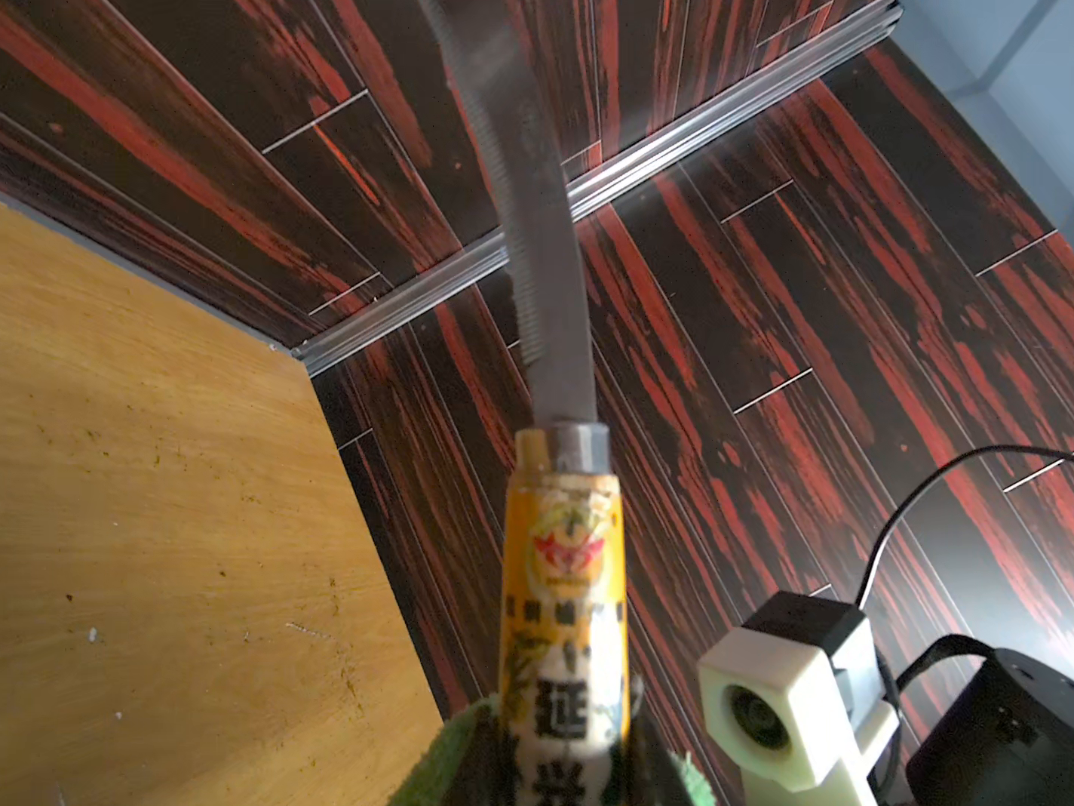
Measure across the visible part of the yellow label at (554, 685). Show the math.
Real span ≈ 1.8 cm
Endpoints: (500, 685), (627, 685)
Apparent span = 627 - 500 = 127 px
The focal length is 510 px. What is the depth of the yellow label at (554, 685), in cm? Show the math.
Depth = focal length · real span / apparent span = 510 · 1.8 / 127 = 7.2 cm
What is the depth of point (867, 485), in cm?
61.6
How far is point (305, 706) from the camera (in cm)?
41.0
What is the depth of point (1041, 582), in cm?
57.7
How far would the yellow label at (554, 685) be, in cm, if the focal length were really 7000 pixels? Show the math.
Depth = focal length · real span / apparent span = 7000 · 1.8 / 127 = 99.2 cm
